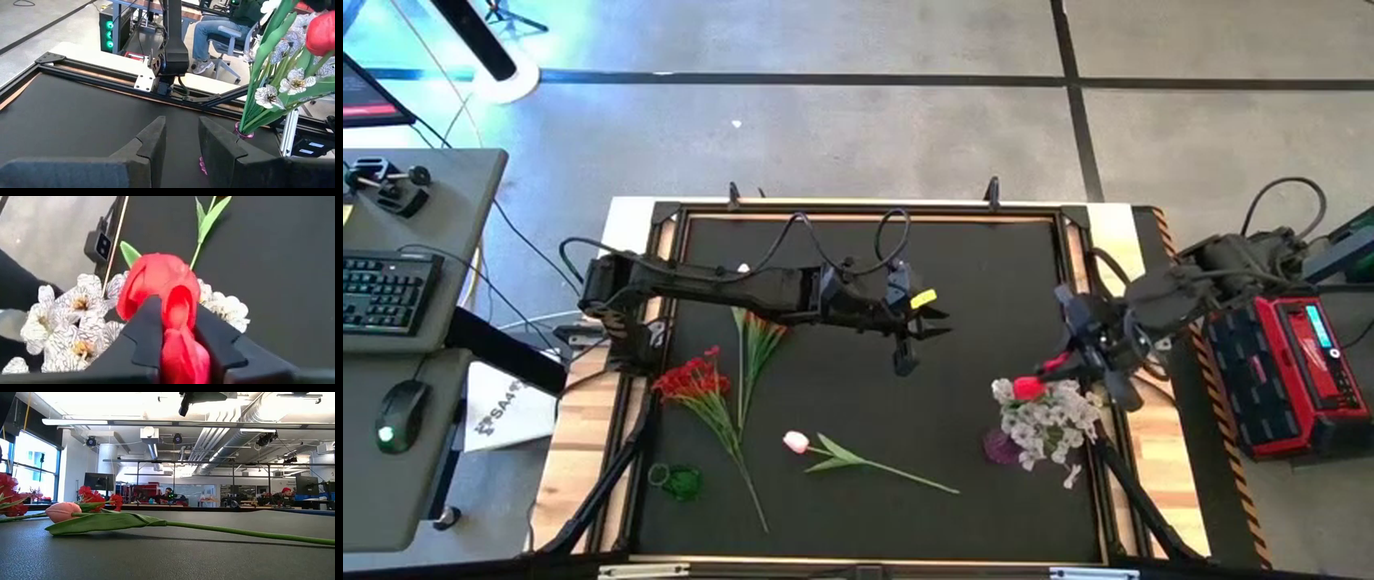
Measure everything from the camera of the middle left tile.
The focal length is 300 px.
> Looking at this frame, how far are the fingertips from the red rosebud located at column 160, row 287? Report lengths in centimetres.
1.2 centimetres
